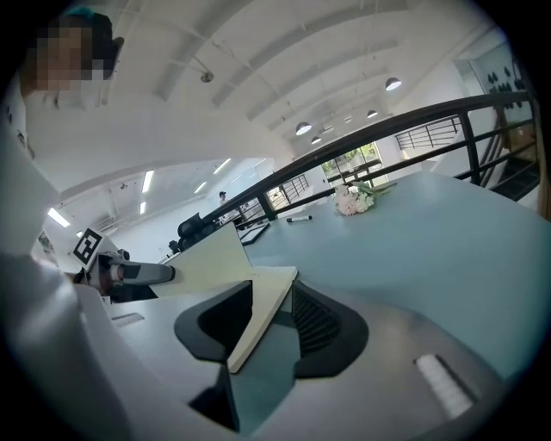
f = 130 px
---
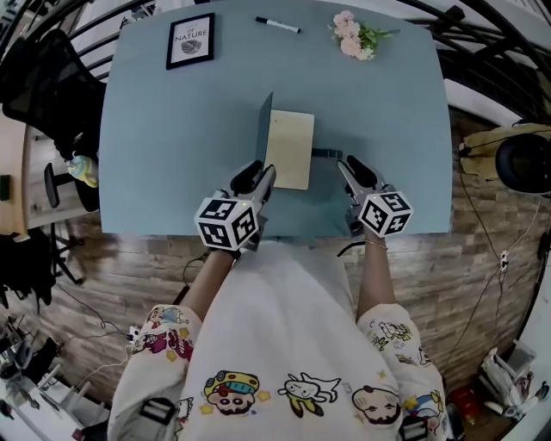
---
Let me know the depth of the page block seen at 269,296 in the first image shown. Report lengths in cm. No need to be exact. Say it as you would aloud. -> Twenty-one centimetres.
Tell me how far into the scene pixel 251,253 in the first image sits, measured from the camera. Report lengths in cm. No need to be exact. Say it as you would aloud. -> Forty-seven centimetres.
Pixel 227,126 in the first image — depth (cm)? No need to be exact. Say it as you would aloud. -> Three hundred eleven centimetres.
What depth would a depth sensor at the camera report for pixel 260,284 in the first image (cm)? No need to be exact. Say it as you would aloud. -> Twenty-five centimetres.
